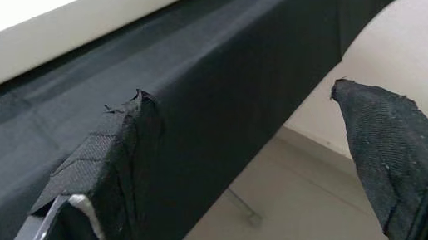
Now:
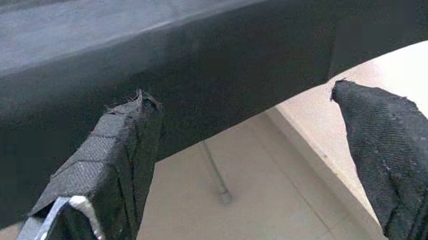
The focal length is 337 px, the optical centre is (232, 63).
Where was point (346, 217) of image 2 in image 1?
hidden
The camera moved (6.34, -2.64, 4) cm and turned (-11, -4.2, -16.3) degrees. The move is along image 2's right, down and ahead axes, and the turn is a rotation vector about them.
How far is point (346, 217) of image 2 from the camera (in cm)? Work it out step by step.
Match in image 1: hidden, so can't triangulate
Estimated depth ≈ 92.5 cm
